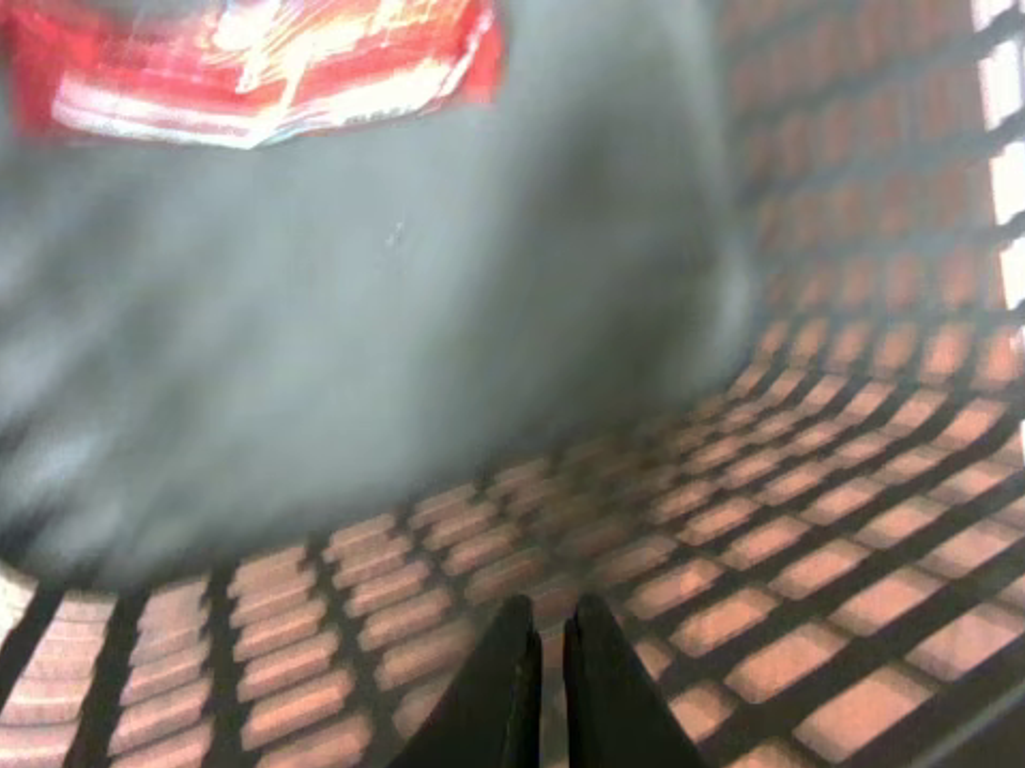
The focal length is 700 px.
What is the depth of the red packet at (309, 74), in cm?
26.0
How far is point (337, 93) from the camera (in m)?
0.283
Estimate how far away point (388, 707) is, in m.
0.183
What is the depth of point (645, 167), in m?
0.350
